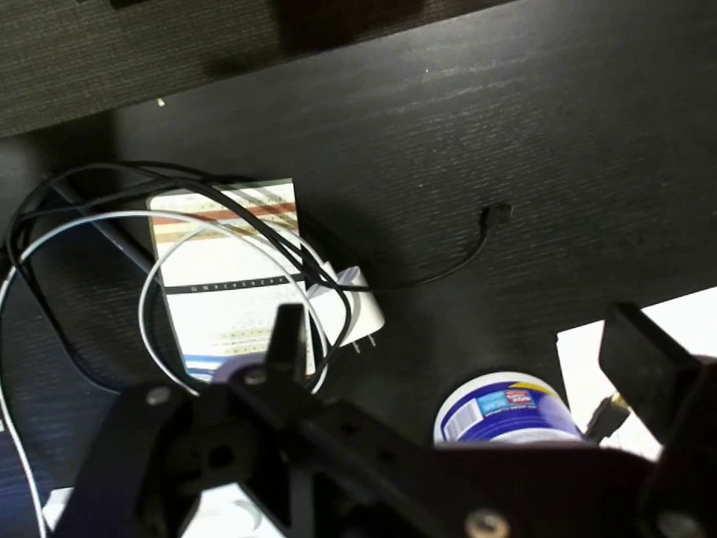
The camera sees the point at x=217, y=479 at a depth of 0.115 metres.
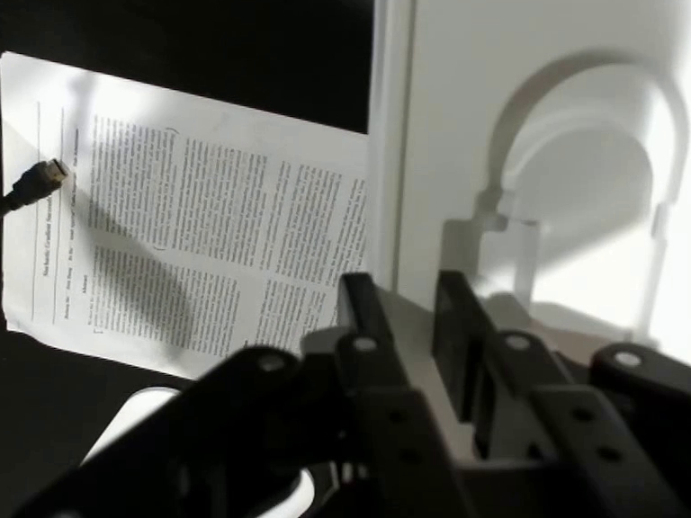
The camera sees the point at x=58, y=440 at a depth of 0.542 metres.
